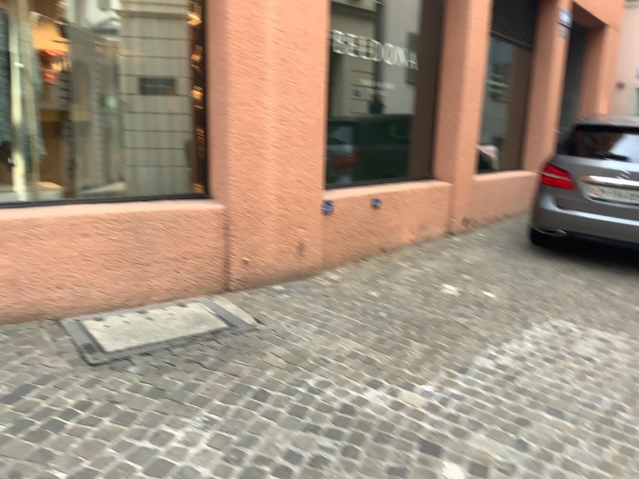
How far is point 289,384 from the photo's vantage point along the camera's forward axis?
266cm

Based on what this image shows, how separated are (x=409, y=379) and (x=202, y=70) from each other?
265 centimetres

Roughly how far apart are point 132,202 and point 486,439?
277 cm

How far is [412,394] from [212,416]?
1.03m

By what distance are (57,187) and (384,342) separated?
246cm

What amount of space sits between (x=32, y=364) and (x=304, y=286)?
2.03m

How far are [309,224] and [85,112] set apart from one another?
5.93ft

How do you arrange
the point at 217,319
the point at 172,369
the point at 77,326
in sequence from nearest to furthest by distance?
the point at 172,369, the point at 77,326, the point at 217,319

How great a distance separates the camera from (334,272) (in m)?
4.57

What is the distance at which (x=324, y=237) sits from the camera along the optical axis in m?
4.41

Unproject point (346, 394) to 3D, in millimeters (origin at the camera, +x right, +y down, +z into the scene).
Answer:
(163, 768, 2635)

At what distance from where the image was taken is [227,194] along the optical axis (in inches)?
153

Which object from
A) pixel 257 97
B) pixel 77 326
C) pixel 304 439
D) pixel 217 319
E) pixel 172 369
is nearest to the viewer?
pixel 304 439

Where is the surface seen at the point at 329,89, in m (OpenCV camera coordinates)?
(0.14, -1.33, 4.70)

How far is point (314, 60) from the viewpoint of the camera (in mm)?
3930

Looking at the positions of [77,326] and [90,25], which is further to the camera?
[90,25]

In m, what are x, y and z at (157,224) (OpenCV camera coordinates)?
(-1.04, -0.10, 3.53)

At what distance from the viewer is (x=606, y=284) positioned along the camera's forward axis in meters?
4.93

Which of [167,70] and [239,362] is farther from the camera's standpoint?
[167,70]

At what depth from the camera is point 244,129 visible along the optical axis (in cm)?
374

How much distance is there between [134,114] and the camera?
12.4 ft

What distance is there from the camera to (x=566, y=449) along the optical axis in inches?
94.6

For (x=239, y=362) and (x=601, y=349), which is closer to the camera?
(x=239, y=362)
